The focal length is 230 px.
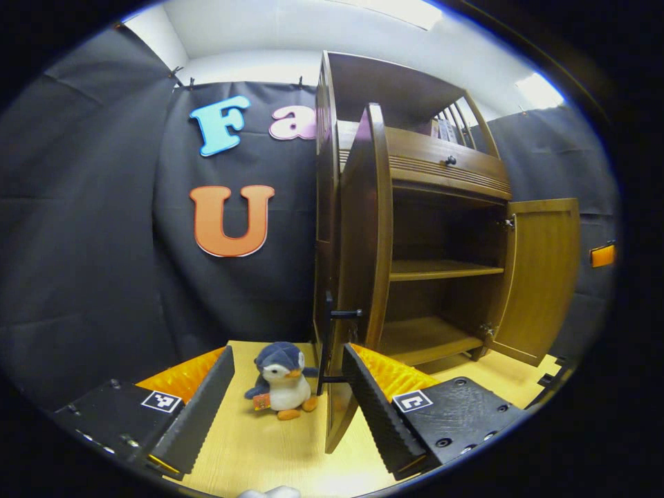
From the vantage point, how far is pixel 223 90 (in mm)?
648

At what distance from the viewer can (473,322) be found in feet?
2.016

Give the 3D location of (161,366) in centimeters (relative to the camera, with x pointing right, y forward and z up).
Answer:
(-58.4, 50.4, -48.9)

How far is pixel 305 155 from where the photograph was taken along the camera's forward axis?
786 mm

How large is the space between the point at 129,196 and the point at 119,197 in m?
0.040

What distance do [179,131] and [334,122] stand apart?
2.169ft

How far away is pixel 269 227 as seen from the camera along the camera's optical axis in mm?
759

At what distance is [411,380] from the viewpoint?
92 millimetres

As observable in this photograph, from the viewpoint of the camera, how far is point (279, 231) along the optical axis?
77.1 centimetres

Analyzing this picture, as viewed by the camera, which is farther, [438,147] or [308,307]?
[308,307]

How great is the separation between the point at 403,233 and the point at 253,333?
70.2cm

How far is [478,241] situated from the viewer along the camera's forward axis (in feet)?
2.077

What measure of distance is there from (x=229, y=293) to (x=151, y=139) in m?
0.723

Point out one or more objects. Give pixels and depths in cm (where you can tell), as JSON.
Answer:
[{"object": "plush penguin", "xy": [281, 380], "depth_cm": 33.9}, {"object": "pale desk", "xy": [269, 456]}]

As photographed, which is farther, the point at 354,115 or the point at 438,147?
the point at 354,115

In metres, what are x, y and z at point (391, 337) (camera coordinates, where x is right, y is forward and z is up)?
(0.201, 0.641, -0.314)

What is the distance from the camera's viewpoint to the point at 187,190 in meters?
0.649
